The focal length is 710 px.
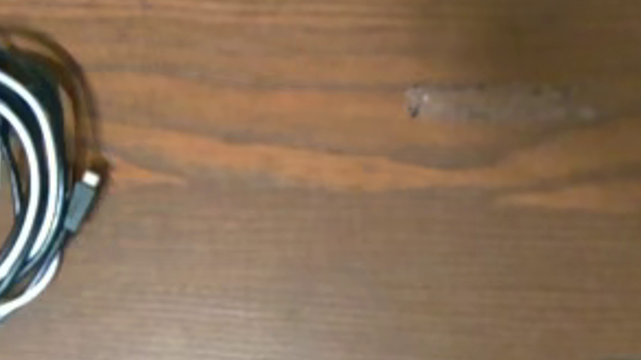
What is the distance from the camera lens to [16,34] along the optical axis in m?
0.342

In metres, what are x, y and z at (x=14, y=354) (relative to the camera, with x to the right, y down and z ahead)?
(-0.141, 0.080, 0.319)

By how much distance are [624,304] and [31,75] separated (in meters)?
0.281

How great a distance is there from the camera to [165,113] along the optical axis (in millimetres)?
332

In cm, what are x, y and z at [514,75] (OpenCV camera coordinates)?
(8.7, -4.7, 32.5)

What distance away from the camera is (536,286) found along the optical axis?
1.021 ft

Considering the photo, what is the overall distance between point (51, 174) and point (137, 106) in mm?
52

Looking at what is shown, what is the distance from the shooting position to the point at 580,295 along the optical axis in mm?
310

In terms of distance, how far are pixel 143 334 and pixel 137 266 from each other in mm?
31

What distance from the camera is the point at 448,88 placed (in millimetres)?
326

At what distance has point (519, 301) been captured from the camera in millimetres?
311

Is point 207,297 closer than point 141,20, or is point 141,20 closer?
point 207,297

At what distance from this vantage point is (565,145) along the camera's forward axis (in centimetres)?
31.9

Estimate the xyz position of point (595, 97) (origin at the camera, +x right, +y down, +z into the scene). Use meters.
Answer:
(0.122, -0.037, 0.322)

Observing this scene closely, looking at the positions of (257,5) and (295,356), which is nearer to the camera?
(295,356)

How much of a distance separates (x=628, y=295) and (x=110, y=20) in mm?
266

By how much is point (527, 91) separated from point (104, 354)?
224 millimetres

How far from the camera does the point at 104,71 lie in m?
0.336

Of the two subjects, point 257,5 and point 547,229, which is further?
point 257,5

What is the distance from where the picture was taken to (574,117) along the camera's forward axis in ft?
1.053

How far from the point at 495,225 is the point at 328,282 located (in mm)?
77
